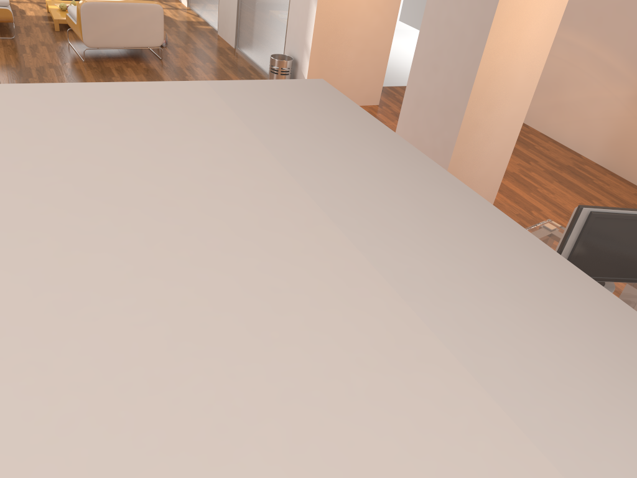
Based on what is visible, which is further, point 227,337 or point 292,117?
point 292,117

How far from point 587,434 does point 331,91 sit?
0.34 metres

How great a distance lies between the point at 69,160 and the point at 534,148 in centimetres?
632

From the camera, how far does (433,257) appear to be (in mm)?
271

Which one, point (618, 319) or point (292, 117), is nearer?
point (618, 319)

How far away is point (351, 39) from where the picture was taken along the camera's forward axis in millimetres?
5828

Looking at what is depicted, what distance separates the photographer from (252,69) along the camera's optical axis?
689 cm

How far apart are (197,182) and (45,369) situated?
0.14m

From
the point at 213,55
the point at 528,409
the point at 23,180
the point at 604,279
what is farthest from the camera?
the point at 213,55

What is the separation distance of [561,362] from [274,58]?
5.98 m

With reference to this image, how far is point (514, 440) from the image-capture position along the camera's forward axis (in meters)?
0.19

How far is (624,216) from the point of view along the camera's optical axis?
7.48ft

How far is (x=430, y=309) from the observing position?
0.78 feet

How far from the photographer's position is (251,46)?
705 cm

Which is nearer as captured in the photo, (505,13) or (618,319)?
(618,319)

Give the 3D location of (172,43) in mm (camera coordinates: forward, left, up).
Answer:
(7298, 1930, 2580)

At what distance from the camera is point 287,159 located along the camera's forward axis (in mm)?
339

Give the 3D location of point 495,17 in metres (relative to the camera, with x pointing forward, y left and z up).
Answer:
(3.53, -1.13, 1.42)

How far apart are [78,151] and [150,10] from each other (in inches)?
264

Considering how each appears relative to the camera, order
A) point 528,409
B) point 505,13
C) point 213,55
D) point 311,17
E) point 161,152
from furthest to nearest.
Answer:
point 213,55, point 311,17, point 505,13, point 161,152, point 528,409

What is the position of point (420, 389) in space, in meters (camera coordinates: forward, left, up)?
(0.20, -0.04, -0.05)

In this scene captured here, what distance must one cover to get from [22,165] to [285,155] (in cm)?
15

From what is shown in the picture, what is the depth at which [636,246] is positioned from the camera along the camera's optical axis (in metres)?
2.39
